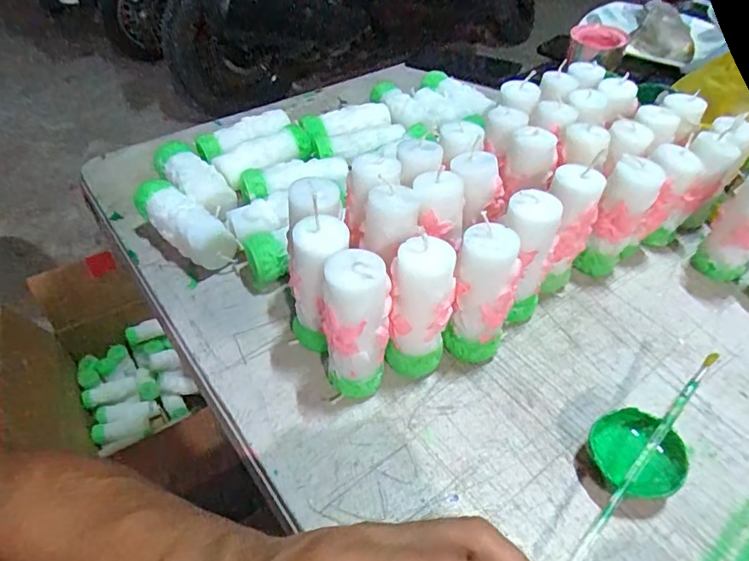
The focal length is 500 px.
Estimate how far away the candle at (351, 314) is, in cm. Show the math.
Edge pixels: (355, 248), (355, 399)
Physical span ≈ 9.9 cm
Apparent span = 399 - 248 = 151 px
Distance = focal length · physical span / apparent span = 500 · 9.9 / 151 = 32.8 cm
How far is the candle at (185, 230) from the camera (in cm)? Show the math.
Edge pixels: (138, 185), (232, 261)
Physical span ≈ 10.8 cm
Apparent span = √((232 - 138)² + (261 - 185)²) = 121 px
Distance = focal length · physical span / apparent span = 500 · 10.8 / 121 = 44.6 cm
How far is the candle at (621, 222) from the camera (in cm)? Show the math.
Edge pixels: (646, 158), (587, 275)
Physical span ≈ 10.9 cm
Apparent span = √((646 - 587)² + (275 - 158)²) = 131 px
Distance = focal length · physical span / apparent span = 500 · 10.9 / 131 = 41.6 cm
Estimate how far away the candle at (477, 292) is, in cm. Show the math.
Edge pixels: (495, 222), (469, 363)
Physical span ≈ 10.1 cm
Apparent span = √((495 - 469)² + (363 - 222)²) = 143 px
Distance = focal length · physical span / apparent span = 500 · 10.1 / 143 = 35.3 cm
